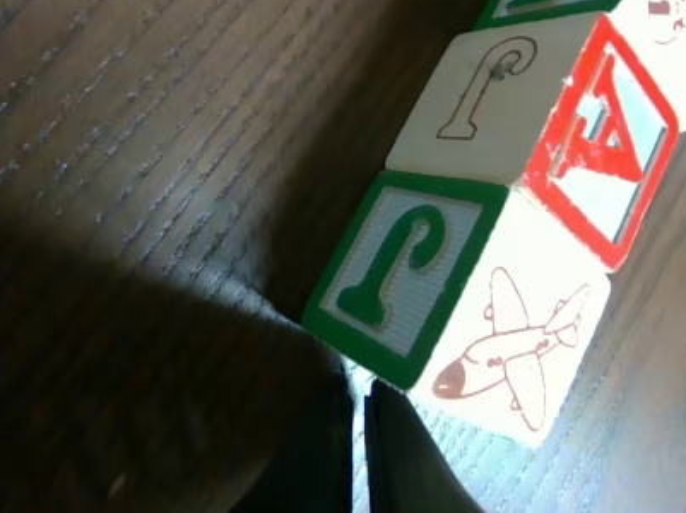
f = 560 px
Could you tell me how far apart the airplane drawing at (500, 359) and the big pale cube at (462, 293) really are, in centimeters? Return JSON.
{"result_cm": 1.3}
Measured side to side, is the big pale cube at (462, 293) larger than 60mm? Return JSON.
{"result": false}
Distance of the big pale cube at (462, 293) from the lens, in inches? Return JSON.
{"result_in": 2.8}
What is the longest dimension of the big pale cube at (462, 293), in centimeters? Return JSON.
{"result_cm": 4.1}
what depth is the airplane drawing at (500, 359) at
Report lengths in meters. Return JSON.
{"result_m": 0.076}
